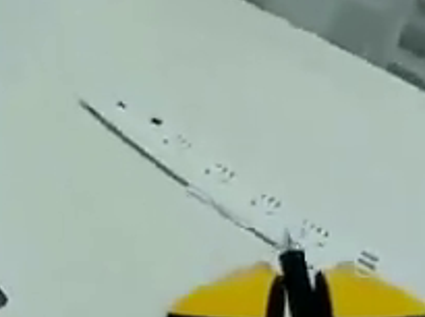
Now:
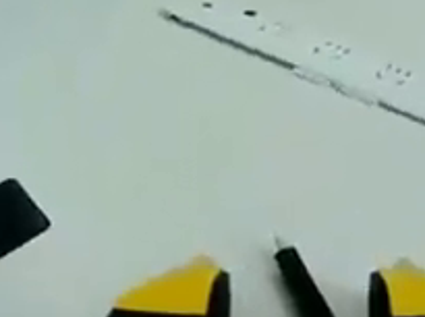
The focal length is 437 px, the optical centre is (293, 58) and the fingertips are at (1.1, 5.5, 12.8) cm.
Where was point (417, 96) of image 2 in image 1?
[281, 226]
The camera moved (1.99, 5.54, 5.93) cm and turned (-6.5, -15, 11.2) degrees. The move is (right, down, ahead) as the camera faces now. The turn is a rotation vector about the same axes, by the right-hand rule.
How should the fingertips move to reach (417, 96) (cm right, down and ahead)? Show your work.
Same point in image 1: (281, 226)
Lens distortion: too large to triangulate
Depth by eye ≈ 24.1 cm
Right of the camera ≈ 7.1 cm
Down from the camera ≈ 2.1 cm
Offset = (right, down, depth) − fingertips = (7.1, 2.1, 24.1) − (1.1, 5.5, 12.8) = (6.0, -3.4, 11.3) cm
Would closing now pinch that exact spot? no
